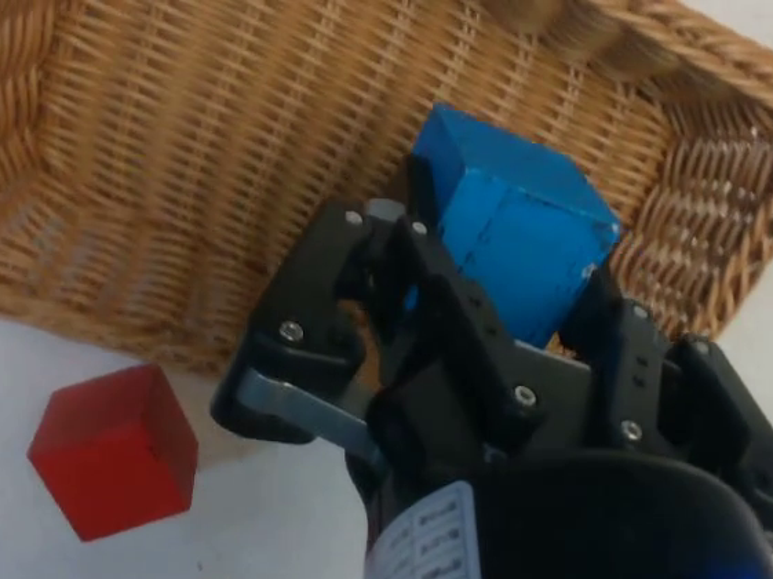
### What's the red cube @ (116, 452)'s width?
About 6.9 centimeters.

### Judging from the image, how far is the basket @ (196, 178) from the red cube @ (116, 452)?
About 11.6 centimeters.

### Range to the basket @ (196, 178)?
About 32.9 centimeters.

